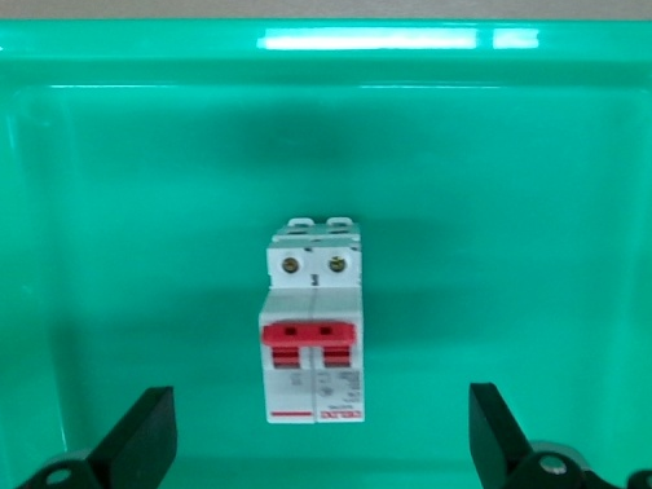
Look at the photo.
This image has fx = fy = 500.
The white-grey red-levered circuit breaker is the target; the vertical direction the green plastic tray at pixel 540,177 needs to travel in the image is down.
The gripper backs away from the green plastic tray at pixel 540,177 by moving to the left.
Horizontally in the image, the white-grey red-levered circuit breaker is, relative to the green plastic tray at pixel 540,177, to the left.
